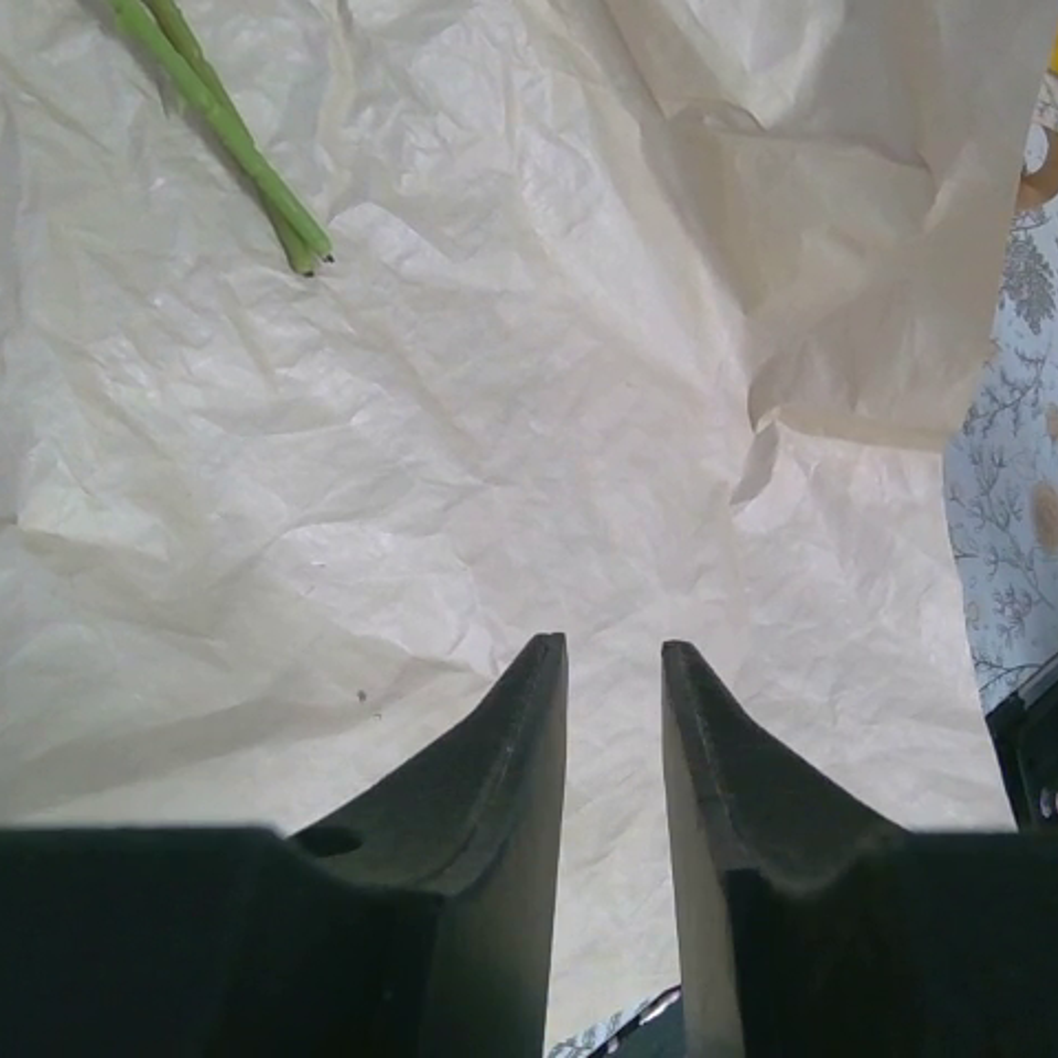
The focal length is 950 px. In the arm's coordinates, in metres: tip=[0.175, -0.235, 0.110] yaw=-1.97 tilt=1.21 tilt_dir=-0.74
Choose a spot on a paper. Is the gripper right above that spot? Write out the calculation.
Paper: at (157, 508)
Going straight down, the gripper lands at: (346, 682)
Gap right in the picture ~ -0.046 m
Gap up in the picture ~ 0.034 m
Picture right, in the arm's axes = (cos(yaw), sin(yaw)) = (cos(-1.97), sin(-1.97)) = (-0.389, -0.921)
Picture up, in the arm's axes = (-sin(yaw), cos(yaw)) = (0.921, -0.389)
Move = gap right * picture right + gap up * picture up = -0.046 * (-0.389, -0.921) + 0.034 * (0.921, -0.389) = (0.049, 0.029) m
Goal = tip + move = (0.175, -0.235) + (0.049, 0.029) = (0.224, -0.206) m
Length of the move = sqrt(0.049**2 + 0.029**2) = 0.057 m
Lined up (within 0.02 m)? 0.057 >= 0.02, so no
